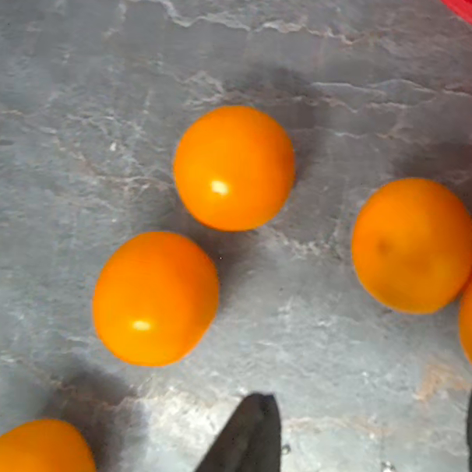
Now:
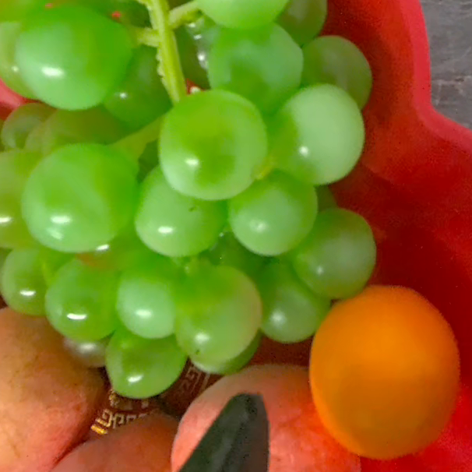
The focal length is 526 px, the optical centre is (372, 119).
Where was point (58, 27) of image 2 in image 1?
out of view
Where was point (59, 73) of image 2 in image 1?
out of view
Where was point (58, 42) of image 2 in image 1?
out of view
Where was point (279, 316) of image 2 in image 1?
out of view
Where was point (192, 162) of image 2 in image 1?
out of view
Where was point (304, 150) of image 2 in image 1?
out of view
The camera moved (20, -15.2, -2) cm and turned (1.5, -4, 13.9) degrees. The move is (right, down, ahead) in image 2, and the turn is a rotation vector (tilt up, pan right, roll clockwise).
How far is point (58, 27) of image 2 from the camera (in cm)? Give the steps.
Match in image 1: out of view, so can't triangulate
Estimated depth ≈ 9.5 cm
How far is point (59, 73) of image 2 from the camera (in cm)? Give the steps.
Match in image 1: out of view, so can't triangulate
Estimated depth ≈ 9.5 cm
